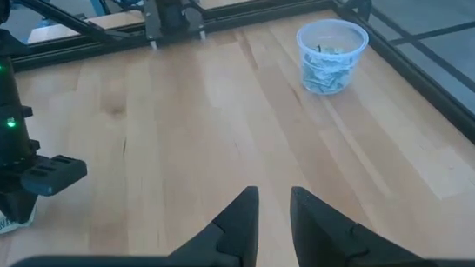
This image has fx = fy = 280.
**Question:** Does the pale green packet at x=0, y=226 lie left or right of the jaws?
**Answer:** left

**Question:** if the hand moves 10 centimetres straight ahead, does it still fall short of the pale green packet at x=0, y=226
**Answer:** yes

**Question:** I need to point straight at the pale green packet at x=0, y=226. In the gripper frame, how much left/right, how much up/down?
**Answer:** 32.6 centimetres to the left, 15.4 centimetres down

